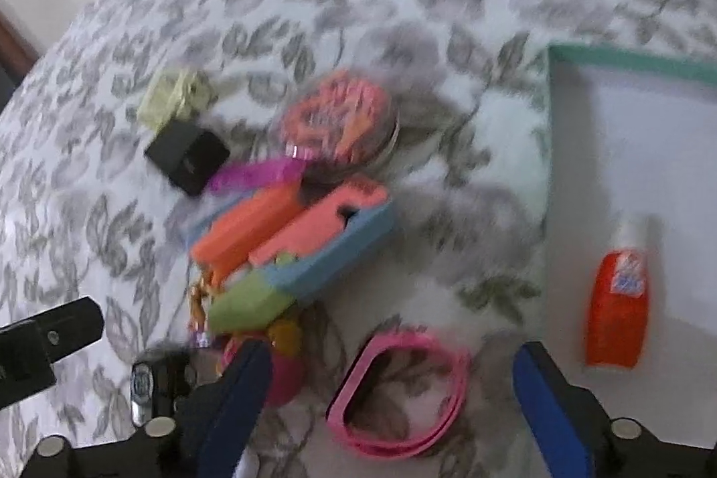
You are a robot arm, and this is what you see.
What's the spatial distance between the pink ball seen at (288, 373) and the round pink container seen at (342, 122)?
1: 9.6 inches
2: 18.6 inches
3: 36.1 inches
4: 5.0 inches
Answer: 4
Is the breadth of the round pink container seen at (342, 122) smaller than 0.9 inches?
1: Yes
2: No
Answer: 2
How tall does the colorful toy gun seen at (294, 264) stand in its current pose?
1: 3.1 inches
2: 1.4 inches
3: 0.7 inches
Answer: 2
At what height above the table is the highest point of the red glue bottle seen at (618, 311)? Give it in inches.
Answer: 0.9 inches.
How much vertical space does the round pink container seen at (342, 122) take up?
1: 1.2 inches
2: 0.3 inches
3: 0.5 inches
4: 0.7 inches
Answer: 1
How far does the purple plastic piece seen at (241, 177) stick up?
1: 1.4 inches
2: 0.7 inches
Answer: 1
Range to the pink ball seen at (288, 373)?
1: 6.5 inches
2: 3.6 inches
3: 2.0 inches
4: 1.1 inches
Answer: 1
